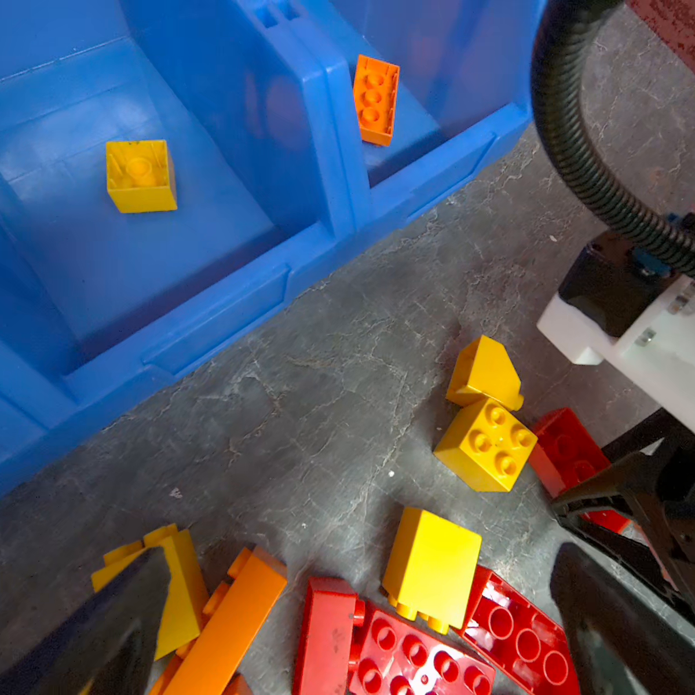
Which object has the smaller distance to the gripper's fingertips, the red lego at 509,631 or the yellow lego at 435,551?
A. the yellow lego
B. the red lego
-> A.
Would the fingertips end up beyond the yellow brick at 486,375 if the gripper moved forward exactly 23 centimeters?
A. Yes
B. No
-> A.
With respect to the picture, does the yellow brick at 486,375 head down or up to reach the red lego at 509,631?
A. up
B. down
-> B.
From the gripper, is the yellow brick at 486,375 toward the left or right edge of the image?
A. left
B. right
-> B.
